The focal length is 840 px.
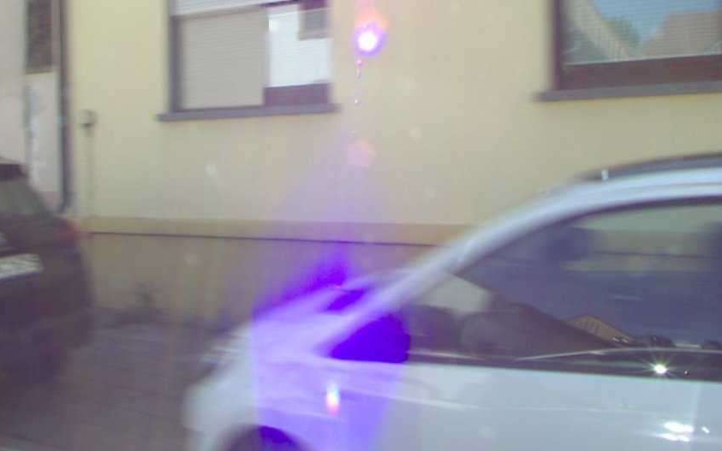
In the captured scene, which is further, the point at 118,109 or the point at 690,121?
the point at 118,109

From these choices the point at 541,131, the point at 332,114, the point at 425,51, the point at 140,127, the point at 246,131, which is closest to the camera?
the point at 541,131

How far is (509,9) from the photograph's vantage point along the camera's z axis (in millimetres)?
5856

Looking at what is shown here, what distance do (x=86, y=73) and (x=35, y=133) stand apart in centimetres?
102

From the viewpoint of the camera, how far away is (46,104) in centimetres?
848

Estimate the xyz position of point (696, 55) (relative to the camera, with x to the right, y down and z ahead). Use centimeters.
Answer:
(218, -107, 545)

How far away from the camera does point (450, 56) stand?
6.12 meters

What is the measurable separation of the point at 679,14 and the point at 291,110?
2.98 m

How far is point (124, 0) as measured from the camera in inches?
303

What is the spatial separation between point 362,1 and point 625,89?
213cm

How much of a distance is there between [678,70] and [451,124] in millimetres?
1588

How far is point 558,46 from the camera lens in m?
5.78

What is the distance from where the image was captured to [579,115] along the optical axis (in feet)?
18.7

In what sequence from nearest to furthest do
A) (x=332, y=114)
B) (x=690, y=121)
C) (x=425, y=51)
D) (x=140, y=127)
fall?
(x=690, y=121) < (x=425, y=51) < (x=332, y=114) < (x=140, y=127)

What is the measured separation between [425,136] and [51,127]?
13.9 feet

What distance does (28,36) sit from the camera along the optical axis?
28.1ft

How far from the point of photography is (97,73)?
315 inches

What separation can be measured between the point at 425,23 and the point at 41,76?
4.41 metres

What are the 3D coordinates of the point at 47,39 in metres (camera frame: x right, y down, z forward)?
(-3.35, -1.91, 8.79)

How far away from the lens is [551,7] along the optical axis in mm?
5724

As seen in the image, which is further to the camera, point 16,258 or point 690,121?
point 690,121

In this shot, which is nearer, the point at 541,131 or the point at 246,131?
the point at 541,131

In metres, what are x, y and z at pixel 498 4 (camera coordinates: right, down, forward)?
(0.98, -1.51, 5.88)
